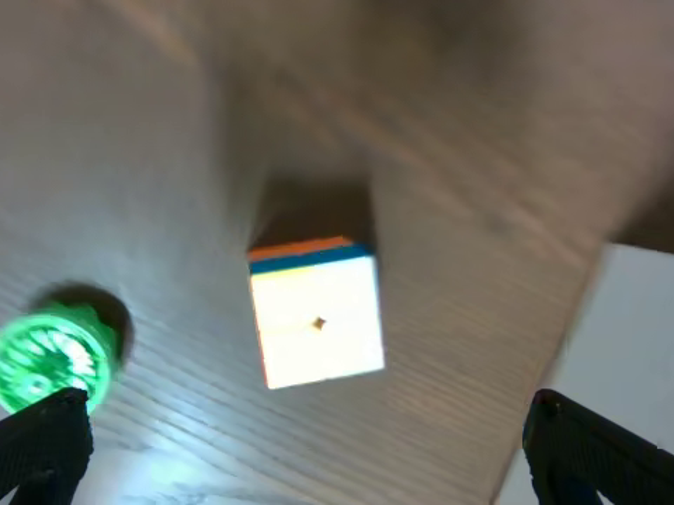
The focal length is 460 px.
The depth at pixel [656, 21] is 25 cm.
Straight-line distance, pixel [656, 21] to pixel [527, 225]: 12 cm.
Looking through the camera, pixel [385, 379] is about 25 cm away.
From the lens, pixel [344, 365] is about 19 cm away.
The depth of pixel [584, 28] is 24 cm.
The camera sees pixel [527, 225] at a depth of 25 cm.
Ranking pixel [433, 281] and pixel [42, 272] by depth, the farther comes out as pixel [433, 281].
